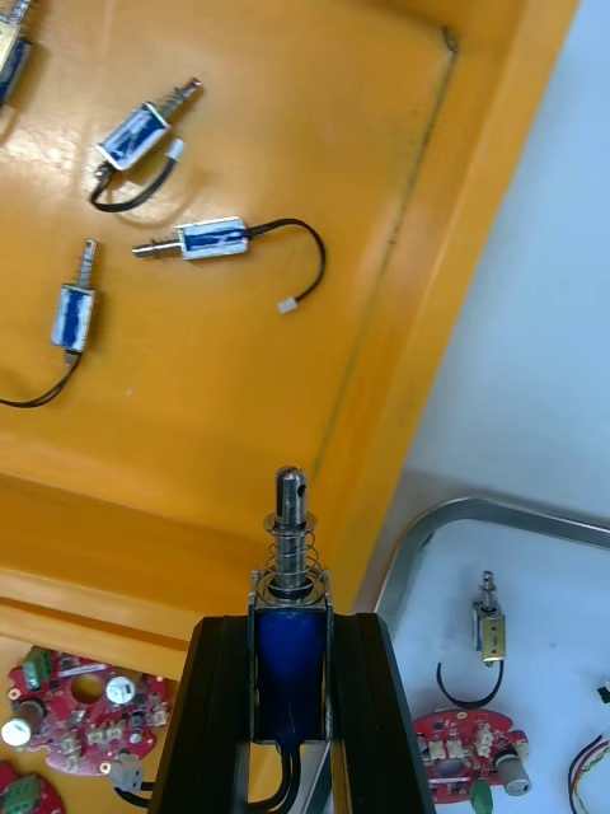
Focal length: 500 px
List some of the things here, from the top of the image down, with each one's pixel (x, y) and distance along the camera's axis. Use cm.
yellow plastic tray: [134, 504]; 27.1 cm
red circuit board: [80, 735]; 28.7 cm
red circuit board: [458, 748]; 29.4 cm

